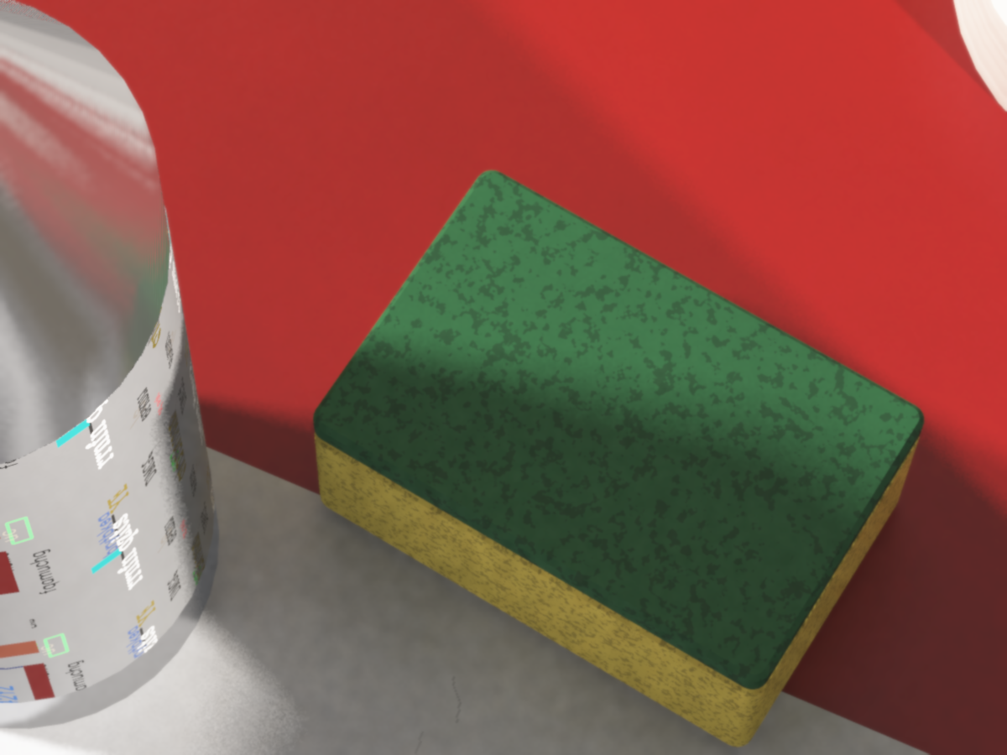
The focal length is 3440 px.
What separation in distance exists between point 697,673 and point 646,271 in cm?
7.1

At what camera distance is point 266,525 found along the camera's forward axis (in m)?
0.624

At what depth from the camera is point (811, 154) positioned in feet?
2.154

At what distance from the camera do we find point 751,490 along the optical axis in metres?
0.586

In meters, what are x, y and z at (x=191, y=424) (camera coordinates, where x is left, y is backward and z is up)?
(0.051, -0.559, -0.008)

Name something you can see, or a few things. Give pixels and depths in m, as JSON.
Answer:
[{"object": "sponge", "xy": [613, 455], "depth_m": 0.588}]

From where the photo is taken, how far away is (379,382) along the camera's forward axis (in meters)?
0.593

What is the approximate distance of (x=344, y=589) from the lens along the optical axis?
24.39 inches

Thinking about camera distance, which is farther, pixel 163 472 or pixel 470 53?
pixel 470 53

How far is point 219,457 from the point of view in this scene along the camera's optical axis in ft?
2.064

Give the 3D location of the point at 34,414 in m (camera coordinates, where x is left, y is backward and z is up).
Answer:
(0.067, -0.489, -0.005)

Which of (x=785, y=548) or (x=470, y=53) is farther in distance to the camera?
(x=470, y=53)

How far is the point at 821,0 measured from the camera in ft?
2.198

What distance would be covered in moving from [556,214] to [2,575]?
4.97 inches

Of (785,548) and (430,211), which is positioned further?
(430,211)

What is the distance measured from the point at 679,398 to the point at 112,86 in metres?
0.138

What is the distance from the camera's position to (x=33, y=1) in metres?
0.667
